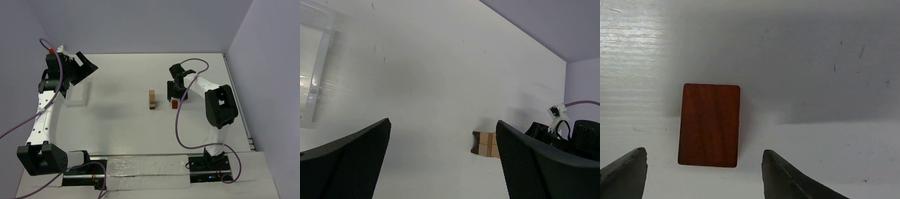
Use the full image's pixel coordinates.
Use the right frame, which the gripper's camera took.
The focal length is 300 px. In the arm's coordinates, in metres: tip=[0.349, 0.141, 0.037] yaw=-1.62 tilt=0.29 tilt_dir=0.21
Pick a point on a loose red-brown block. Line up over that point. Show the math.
Loose red-brown block: at (709, 124)
Going straight down, the gripper lands at: (703, 156)
Error right in the picture ≈ 0.003 m
Error up in the picture ≈ 0.015 m
Picture right, in the arm's axes = (cos(yaw), sin(yaw)) = (cos(-1.62), sin(-1.62)) = (-0.049, -0.999)
Picture up, in the arm's axes = (-sin(yaw), cos(yaw)) = (0.999, -0.049)
Move = error right × picture right + error up × picture up = 0.003 × (-0.049, -0.999) + 0.015 × (0.999, -0.049) = (0.015, -0.004) m
Goal = tip + move = (0.349, 0.141) + (0.015, -0.004) = (0.364, 0.137) m
Distance to move = √(0.015² + (-0.004)²) = 0.016 m
Lined up to begin with (within 0.02 m)? 0.016 < 0.02, so yes
